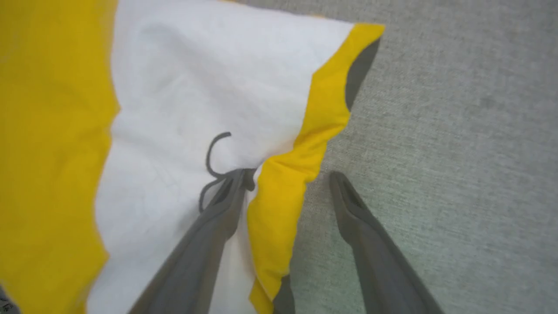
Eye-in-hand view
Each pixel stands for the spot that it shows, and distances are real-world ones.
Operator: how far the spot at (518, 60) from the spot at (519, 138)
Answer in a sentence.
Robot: Measured in 3D, the distance from the spot at (518, 60) to the spot at (519, 138) is 3.8 cm.
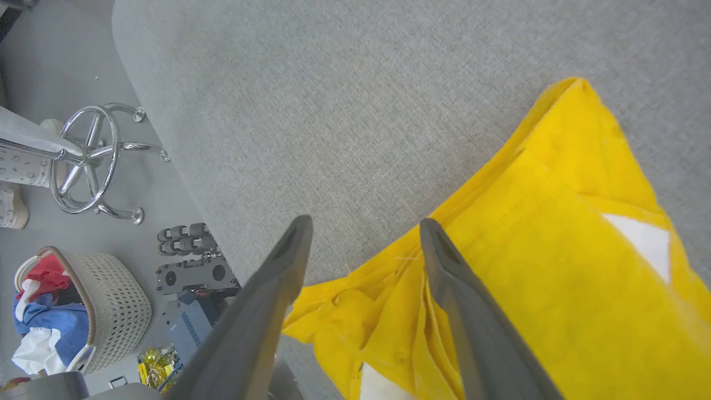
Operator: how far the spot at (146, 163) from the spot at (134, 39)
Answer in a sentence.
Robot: Measured in 3D, the distance from the spot at (146, 163) to the spot at (134, 39) is 64.3 cm.
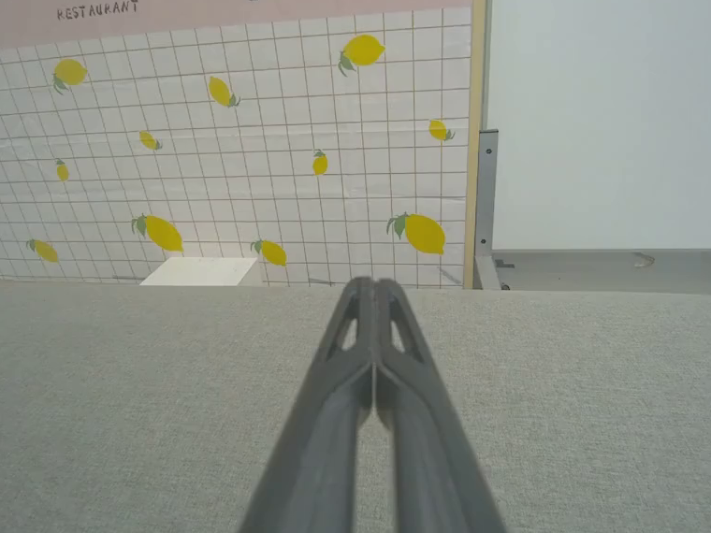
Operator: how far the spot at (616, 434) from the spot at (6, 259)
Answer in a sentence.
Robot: Measured in 3D, the distance from the spot at (616, 434) to the spot at (6, 259) is 141.2 cm.
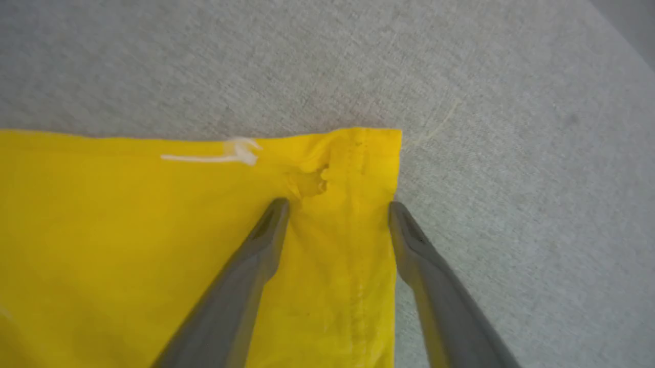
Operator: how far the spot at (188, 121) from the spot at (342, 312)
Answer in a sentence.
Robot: Measured in 3D, the distance from the spot at (188, 121) to the spot at (342, 312) is 8.9 cm.
